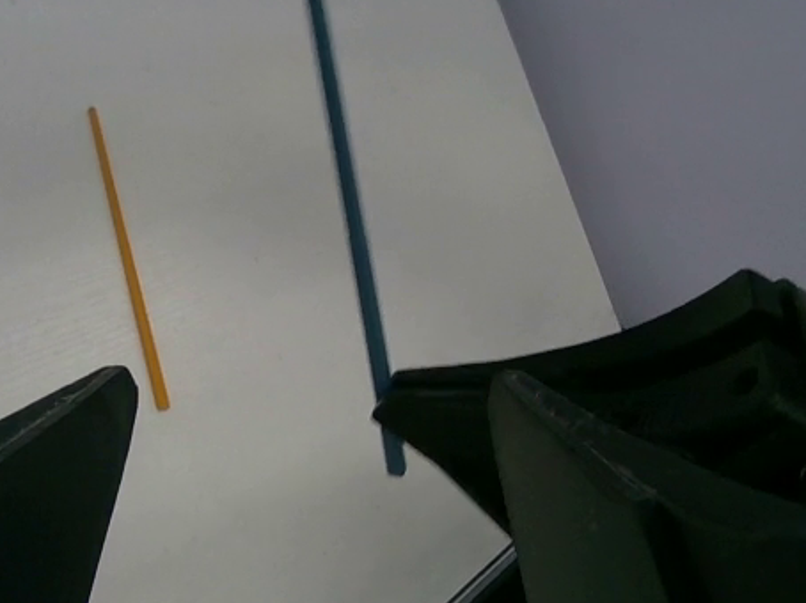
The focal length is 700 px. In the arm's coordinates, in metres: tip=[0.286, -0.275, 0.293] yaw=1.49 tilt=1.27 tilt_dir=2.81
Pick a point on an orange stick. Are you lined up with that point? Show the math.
Orange stick: pixel (93, 116)
Spot straight below the gripper: (4, 456)
Error right in the picture ≈ 0.021 m
Error up in the picture ≈ 0.201 m
Picture right, in the arm's axes = (cos(yaw), sin(yaw)) = (cos(1.49), sin(1.49)) = (0.081, 0.997)
Picture up, in the arm's axes = (-sin(yaw), cos(yaw)) = (-0.997, 0.081)
Move = error right · picture right + error up · picture up = 0.021 · (0.081, 0.997) + 0.201 · (-0.997, 0.081) = (-0.199, 0.037) m
Goal = tip + move = (0.286, -0.275) + (-0.199, 0.037) = (0.087, -0.238) m
Distance to move = √((-0.199)² + 0.037²) = 0.202 m
Lined up (within 0.02 m)? 0.202 ≥ 0.02, so no
